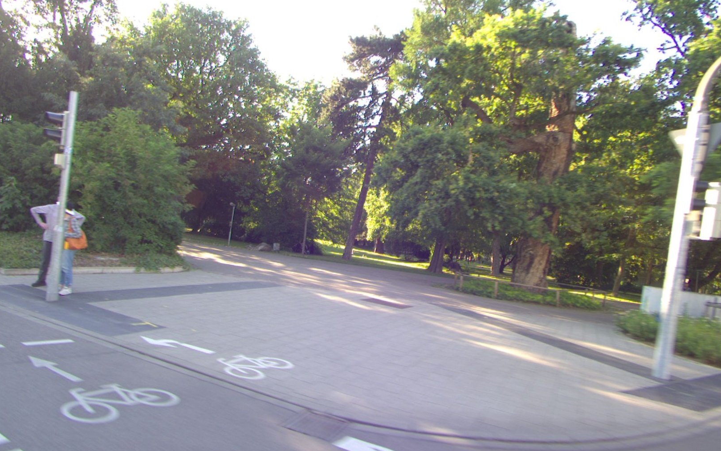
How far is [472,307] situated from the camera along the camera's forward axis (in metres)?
13.7

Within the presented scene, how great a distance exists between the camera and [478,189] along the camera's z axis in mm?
16092

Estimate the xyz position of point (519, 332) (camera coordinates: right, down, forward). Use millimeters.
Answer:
(3556, 2303, 9742)

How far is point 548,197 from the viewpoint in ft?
58.0

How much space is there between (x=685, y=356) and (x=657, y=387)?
13.6ft

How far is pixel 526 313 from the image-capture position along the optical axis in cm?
1395

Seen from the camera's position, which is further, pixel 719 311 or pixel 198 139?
pixel 198 139

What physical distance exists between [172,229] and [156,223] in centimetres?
54

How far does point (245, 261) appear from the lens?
815 inches

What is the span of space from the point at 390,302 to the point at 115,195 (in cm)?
818

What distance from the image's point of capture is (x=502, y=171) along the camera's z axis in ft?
56.2

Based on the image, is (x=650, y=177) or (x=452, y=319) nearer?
(x=452, y=319)

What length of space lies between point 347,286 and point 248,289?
4.51m

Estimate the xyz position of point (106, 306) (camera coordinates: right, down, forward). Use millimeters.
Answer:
(-4395, 1352, 7495)

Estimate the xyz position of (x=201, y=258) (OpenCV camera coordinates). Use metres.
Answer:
(-7.16, 1.42, 19.68)

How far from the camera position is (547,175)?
21.4 m

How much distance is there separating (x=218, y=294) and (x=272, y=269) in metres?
7.96

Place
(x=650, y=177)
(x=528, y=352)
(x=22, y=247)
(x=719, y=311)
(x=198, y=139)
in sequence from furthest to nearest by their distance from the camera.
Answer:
(x=198, y=139) → (x=719, y=311) → (x=650, y=177) → (x=22, y=247) → (x=528, y=352)

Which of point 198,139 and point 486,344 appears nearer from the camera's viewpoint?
point 486,344

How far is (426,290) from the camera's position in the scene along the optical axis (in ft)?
57.6

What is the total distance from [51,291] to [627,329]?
1308 centimetres

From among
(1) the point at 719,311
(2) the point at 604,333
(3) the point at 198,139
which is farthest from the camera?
(3) the point at 198,139

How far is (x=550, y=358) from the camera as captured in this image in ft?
24.3
